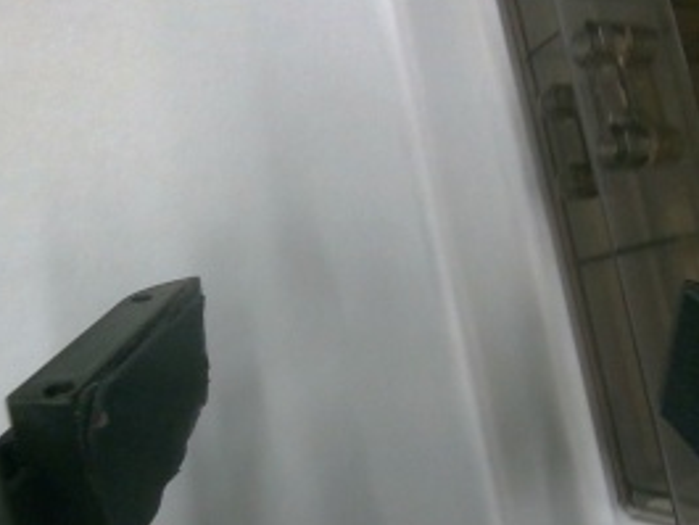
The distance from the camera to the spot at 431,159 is 17.3 centimetres.
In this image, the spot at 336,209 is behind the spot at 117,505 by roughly 9.0 centimetres.
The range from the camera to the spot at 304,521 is 14.1 centimetres.
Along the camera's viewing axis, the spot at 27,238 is 13.0 centimetres out.
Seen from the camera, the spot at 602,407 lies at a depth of 17.7 centimetres.
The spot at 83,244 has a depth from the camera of 13.4 centimetres.
